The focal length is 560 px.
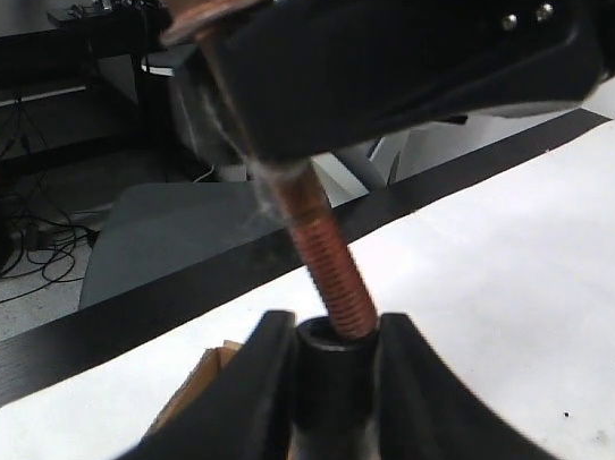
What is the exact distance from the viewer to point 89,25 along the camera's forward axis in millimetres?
1011

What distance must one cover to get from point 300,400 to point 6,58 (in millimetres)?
1069

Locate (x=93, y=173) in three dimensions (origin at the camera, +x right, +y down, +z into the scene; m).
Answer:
(-0.663, -0.176, 1.771)

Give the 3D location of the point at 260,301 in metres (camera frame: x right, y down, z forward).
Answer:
(-0.035, 0.054, 0.426)

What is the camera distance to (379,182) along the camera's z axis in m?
0.58

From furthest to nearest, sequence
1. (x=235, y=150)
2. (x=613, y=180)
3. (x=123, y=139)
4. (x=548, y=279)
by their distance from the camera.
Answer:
(x=123, y=139), (x=613, y=180), (x=548, y=279), (x=235, y=150)

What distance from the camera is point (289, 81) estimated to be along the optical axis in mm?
92

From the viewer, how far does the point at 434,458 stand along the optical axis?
0.228 ft

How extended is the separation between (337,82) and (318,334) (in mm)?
48

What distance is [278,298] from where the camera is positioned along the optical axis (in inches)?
16.84

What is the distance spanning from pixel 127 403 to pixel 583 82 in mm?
322

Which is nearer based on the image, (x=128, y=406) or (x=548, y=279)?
(x=128, y=406)

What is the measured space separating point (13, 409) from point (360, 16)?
34.4 cm

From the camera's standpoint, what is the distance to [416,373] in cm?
9.1

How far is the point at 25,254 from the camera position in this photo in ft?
4.98

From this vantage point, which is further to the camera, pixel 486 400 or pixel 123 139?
pixel 123 139

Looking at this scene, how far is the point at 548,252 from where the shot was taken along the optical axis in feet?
1.55

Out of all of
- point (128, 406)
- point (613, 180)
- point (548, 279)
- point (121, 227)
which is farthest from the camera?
point (121, 227)

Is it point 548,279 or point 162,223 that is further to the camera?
point 162,223

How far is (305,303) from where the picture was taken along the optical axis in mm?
424

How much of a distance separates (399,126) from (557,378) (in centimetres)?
32.3

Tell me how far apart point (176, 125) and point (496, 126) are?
1239 millimetres

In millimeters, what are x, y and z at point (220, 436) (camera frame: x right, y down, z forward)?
(-11, 26, 73)
